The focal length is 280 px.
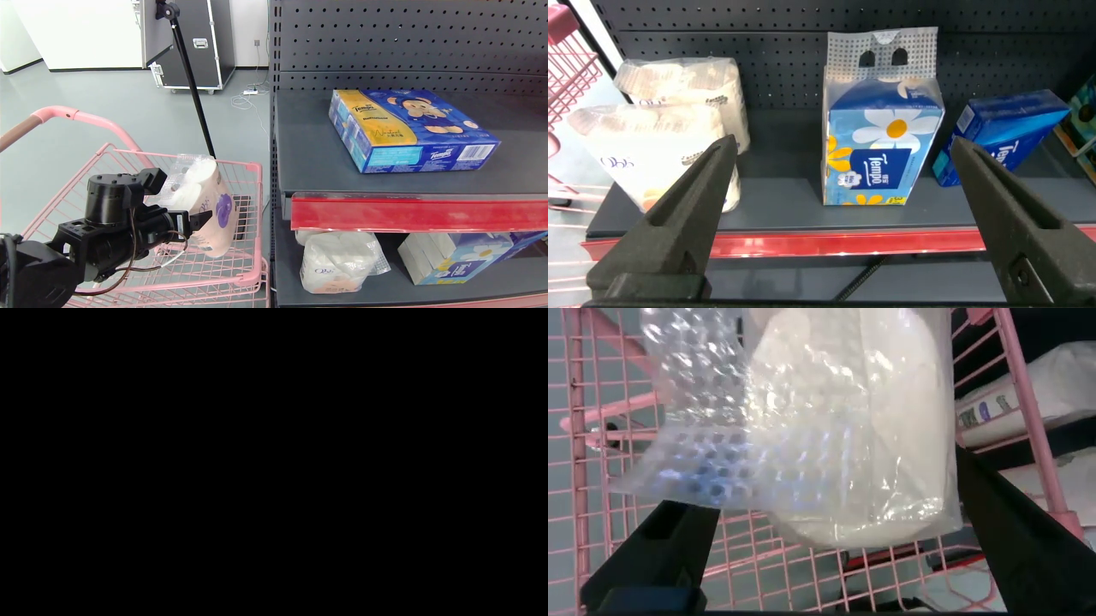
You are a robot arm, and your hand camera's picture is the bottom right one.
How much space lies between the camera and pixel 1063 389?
0.27m

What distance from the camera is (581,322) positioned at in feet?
0.95

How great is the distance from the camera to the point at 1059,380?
0.27 meters

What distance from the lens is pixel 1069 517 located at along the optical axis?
0.17m
